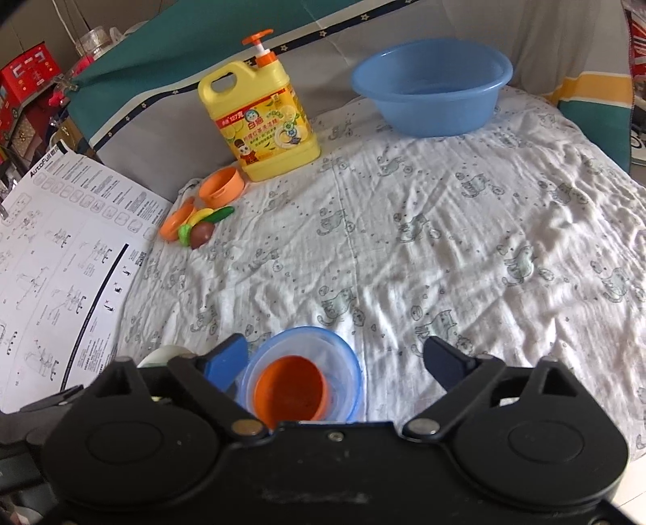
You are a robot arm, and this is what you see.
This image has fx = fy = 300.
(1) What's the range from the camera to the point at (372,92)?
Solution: approximately 37.9 centimetres
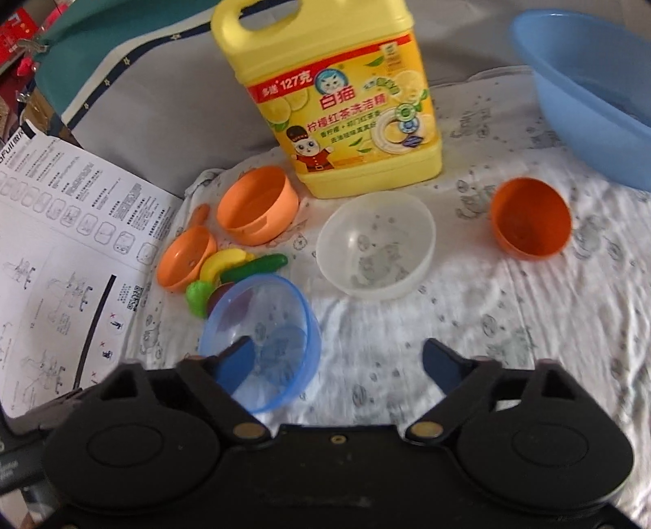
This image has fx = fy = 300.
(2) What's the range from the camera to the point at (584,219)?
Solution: approximately 19.1 centimetres
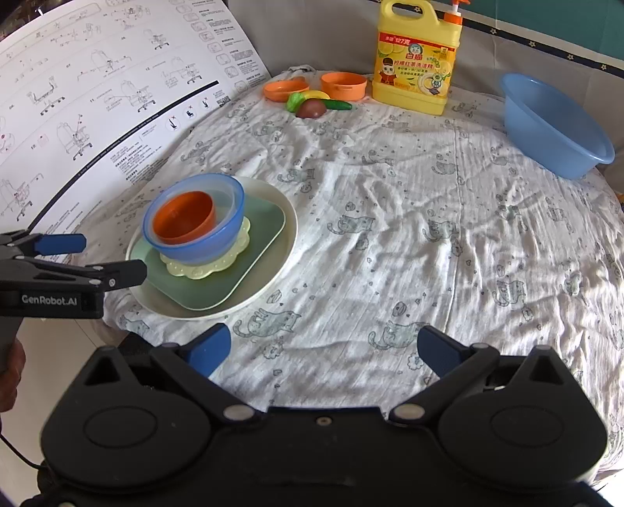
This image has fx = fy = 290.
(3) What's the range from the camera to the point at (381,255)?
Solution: approximately 28.0 centimetres
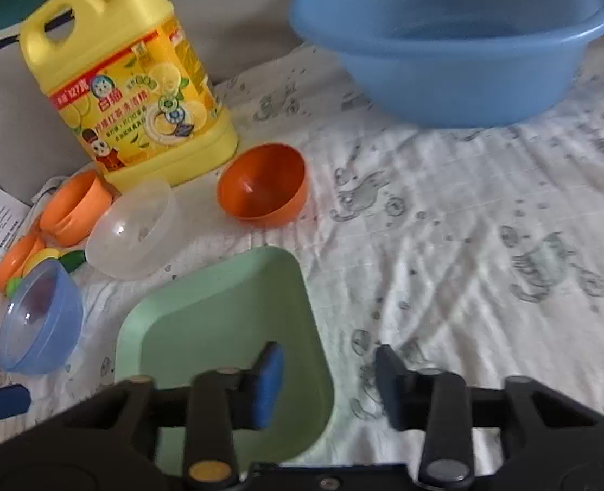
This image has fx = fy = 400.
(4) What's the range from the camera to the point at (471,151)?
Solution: approximately 26.1 centimetres
